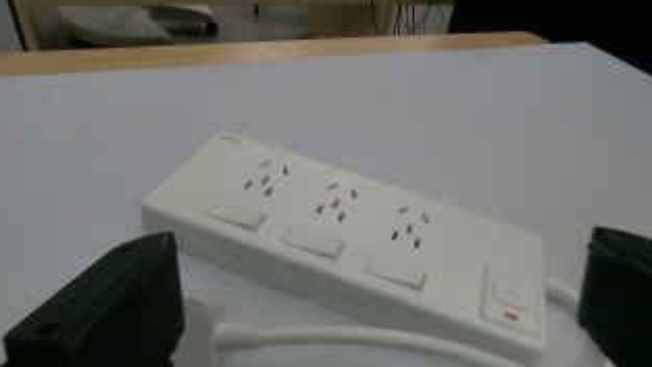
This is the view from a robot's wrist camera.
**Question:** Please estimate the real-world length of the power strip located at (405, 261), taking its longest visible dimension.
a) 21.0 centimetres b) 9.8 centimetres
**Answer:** a

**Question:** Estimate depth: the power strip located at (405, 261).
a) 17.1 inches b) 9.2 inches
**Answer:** b

